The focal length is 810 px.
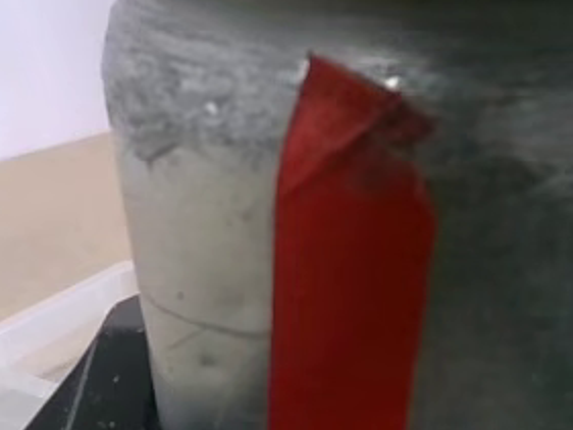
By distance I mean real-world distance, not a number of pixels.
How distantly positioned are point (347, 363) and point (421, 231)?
0.41 inches

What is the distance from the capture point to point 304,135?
5.5 centimetres

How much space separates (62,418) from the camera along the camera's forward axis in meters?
0.067

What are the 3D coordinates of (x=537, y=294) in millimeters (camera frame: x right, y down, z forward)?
(17, 6, 55)

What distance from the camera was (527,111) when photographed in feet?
0.180

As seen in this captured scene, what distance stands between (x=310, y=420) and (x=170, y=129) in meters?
0.023

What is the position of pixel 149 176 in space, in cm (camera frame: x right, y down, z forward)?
(-1.0, -0.3, 6.0)

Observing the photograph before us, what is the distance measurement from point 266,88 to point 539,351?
2.7 cm

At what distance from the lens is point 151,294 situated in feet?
0.204

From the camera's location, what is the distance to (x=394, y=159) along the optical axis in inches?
2.16

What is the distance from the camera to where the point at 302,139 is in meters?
0.056

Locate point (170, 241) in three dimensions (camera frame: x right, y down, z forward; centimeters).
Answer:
(-0.9, 0.2, 5.9)

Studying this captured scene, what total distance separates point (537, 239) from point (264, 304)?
1.9 centimetres

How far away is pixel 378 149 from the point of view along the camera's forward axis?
55mm

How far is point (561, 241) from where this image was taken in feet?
0.181

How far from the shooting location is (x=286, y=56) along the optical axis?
5.6cm
